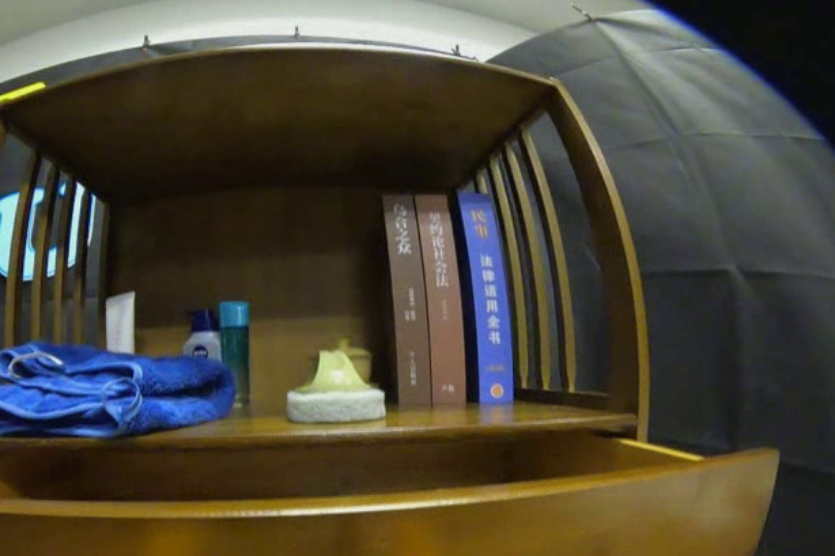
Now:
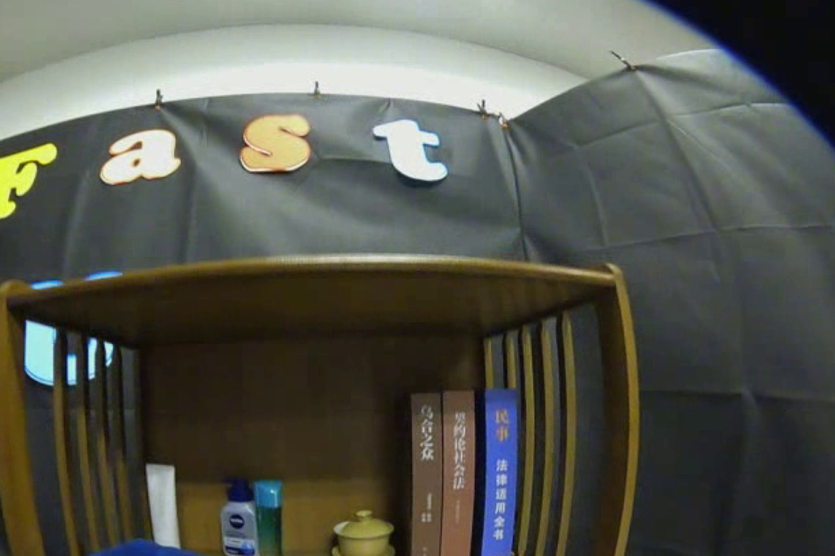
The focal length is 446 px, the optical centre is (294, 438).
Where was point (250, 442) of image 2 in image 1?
[219, 284]
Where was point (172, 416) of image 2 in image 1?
[137, 265]
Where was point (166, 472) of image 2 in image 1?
[126, 300]
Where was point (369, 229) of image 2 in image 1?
hidden
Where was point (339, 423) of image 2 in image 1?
[312, 262]
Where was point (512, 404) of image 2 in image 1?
[488, 207]
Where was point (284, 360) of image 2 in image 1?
[255, 206]
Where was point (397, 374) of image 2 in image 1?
[371, 218]
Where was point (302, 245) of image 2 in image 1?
hidden
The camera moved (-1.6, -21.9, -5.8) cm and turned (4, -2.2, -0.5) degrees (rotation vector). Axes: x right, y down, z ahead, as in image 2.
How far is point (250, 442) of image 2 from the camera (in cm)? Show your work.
Same point in image 1: (219, 284)
Lens distortion: too large to triangulate
Depth by eye ≈ 66.9 cm
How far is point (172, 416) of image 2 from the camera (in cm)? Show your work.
Same point in image 1: (137, 265)
Lens distortion: too large to triangulate
Depth by eye ≈ 67.0 cm
